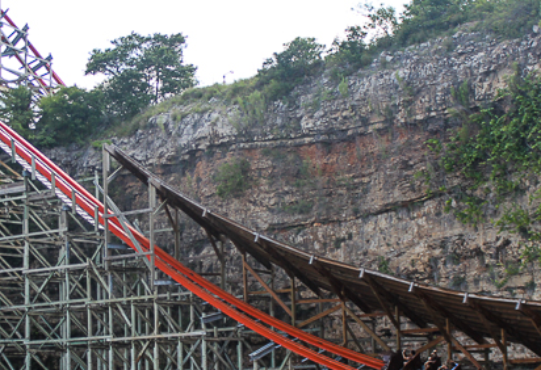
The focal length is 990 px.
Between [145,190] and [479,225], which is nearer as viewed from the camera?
[479,225]

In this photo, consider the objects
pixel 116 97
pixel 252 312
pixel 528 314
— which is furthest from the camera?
pixel 116 97

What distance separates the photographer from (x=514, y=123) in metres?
27.4

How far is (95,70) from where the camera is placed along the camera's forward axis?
4241 centimetres

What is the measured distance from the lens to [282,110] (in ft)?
109

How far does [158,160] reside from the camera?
34396mm

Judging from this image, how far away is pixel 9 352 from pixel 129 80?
14.4 metres

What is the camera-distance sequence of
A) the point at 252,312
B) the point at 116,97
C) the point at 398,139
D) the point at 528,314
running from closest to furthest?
the point at 528,314 → the point at 252,312 → the point at 398,139 → the point at 116,97

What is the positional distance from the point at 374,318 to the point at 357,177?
19.6ft

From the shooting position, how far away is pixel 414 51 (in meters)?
31.7

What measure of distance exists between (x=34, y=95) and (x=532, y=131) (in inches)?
809

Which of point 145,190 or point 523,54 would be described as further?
point 145,190

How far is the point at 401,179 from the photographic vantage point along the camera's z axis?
1141 inches

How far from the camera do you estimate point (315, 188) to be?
30647mm

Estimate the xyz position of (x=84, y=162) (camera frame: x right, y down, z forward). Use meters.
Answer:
(-6.87, -0.85, 36.39)

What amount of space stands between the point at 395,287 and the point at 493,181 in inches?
265

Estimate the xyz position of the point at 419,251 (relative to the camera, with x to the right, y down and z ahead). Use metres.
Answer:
(4.18, 1.86, 27.74)

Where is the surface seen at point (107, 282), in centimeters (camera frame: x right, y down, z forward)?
(-451, 270, 2702)

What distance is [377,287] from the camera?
22.5 meters

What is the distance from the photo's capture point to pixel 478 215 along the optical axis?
2704 centimetres

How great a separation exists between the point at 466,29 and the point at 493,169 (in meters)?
5.99

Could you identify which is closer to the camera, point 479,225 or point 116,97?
point 479,225

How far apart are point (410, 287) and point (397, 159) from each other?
28.7 ft
